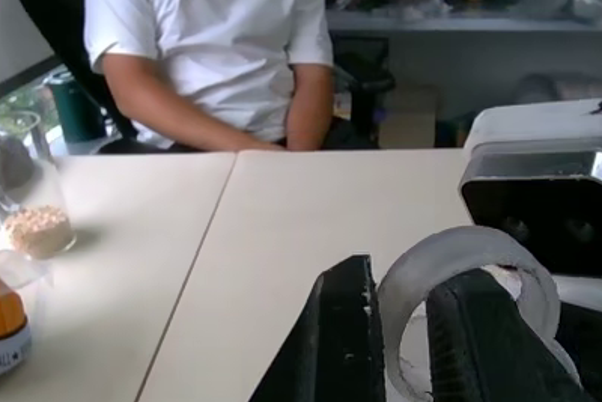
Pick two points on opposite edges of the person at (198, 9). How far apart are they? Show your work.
True span ~ 38.8 cm
Edges: (85, 9), (325, 9)
Span in the image = 325 - 85 = 240 px
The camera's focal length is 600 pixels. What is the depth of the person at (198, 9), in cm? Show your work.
Depth = focal length * true span / span in the image = 600 * 38.8 / 240 = 97.0 cm
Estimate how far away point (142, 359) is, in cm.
42.0
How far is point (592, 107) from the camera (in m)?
0.146
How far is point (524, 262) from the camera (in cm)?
10.6
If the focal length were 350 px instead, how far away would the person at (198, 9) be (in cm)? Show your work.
Depth = focal length * true span / span in the image = 350 * 38.8 / 240 = 56.6 cm
